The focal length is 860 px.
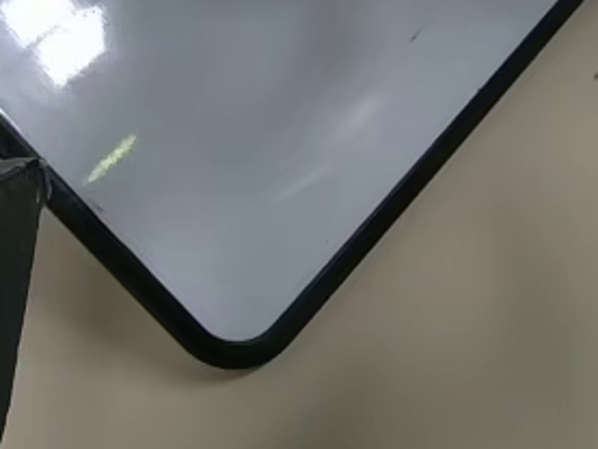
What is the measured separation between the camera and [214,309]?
0.150m

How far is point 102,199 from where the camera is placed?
0.481 ft

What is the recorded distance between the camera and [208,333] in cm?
14.9

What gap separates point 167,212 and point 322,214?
2.9 centimetres

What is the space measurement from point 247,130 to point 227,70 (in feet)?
0.039

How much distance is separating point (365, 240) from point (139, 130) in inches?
1.84

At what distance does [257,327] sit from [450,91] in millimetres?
62

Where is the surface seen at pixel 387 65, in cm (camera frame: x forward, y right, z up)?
(16.8, 1.8, 3.2)

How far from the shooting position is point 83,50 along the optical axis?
0.149 meters

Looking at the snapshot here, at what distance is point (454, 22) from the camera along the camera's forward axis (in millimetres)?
174

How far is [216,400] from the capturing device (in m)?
0.162

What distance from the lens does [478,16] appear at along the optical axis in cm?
17.6

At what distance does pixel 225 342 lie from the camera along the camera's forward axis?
0.150 metres

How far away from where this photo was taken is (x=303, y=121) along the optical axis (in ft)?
0.529

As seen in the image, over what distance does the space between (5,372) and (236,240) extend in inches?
2.60

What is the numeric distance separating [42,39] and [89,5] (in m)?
0.011

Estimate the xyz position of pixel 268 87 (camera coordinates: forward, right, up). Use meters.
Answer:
(0.160, -0.006, 0.026)

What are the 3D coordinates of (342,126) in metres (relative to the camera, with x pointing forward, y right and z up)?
(0.164, 0.008, 0.019)
